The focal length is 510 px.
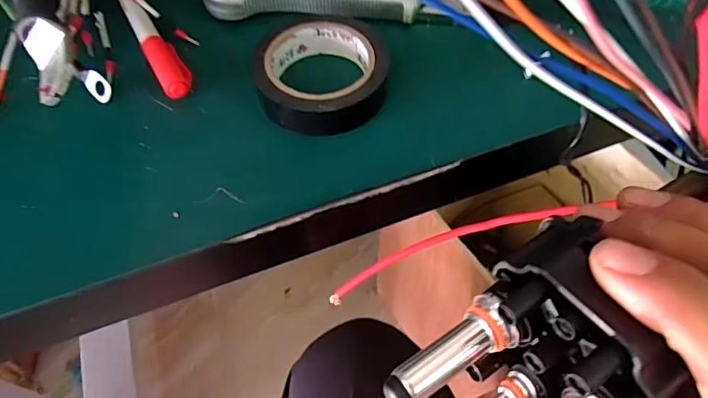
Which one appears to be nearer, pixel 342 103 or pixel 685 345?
pixel 685 345

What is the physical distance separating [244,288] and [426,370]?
0.968m

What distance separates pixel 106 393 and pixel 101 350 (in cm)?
6.7

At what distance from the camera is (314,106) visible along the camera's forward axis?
0.751 ft

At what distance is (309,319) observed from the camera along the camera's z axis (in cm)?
106.8

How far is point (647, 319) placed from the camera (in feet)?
0.430

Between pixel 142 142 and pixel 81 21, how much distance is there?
6.7cm

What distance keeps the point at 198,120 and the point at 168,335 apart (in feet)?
2.914

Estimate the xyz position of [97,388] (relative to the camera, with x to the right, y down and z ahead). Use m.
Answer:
(-0.397, 0.292, 0.805)

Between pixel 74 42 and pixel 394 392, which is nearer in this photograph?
pixel 394 392

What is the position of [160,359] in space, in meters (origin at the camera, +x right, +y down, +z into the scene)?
(-0.374, 0.309, 1.006)

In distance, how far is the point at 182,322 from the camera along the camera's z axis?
3.417ft

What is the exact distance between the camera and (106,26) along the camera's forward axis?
275mm

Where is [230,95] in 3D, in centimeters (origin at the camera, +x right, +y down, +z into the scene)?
(-6.2, -5.3, 25.7)

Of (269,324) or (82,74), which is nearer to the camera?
(82,74)

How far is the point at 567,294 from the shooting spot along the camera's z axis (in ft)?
0.465

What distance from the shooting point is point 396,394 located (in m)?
0.151

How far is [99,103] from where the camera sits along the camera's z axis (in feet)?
0.825

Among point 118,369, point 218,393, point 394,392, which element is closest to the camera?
point 394,392

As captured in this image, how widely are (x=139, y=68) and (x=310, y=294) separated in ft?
2.817

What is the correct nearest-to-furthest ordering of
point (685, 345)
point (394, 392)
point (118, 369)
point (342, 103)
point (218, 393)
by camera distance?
point (685, 345) → point (394, 392) → point (342, 103) → point (118, 369) → point (218, 393)

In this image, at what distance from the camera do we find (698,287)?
128 millimetres
